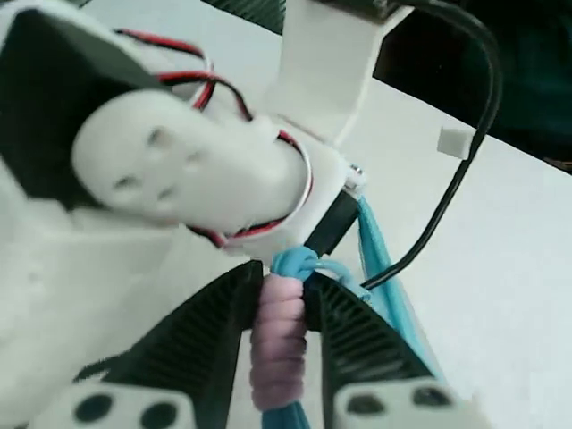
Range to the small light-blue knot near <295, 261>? Approx. 131 mm
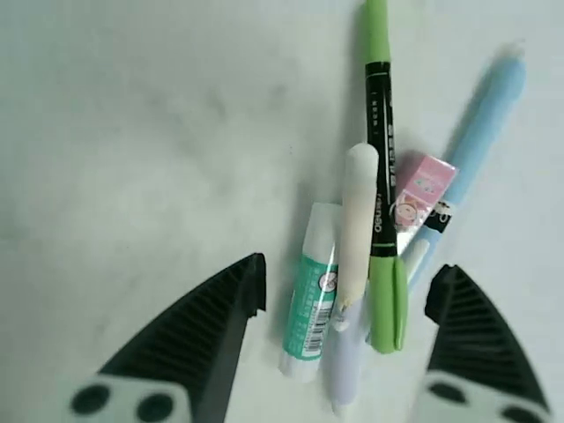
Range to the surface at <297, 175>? Approx. 179 mm
